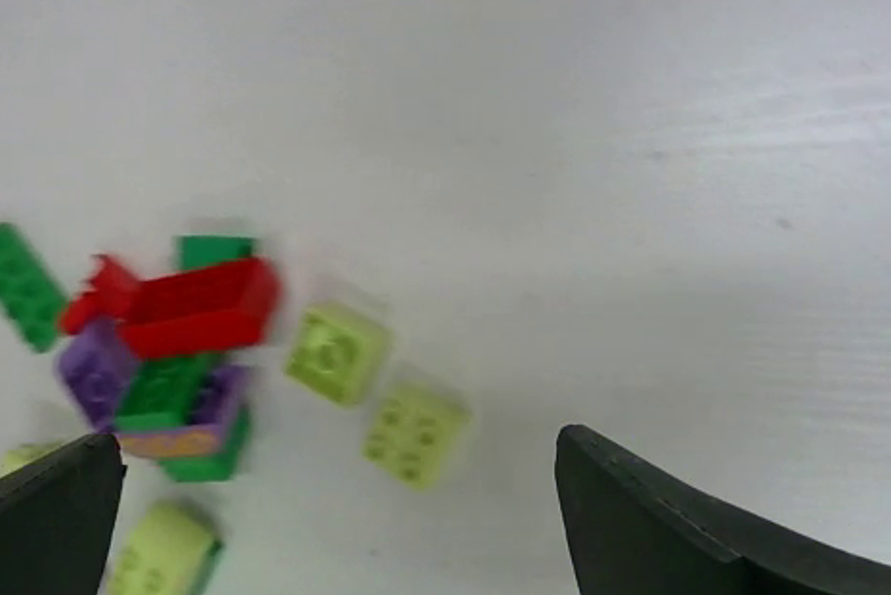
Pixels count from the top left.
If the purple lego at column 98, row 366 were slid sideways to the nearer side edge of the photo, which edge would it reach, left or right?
left
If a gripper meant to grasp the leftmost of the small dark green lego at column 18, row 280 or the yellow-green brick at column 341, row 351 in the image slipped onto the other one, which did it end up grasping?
the yellow-green brick
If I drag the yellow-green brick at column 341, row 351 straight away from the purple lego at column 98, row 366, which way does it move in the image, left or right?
right
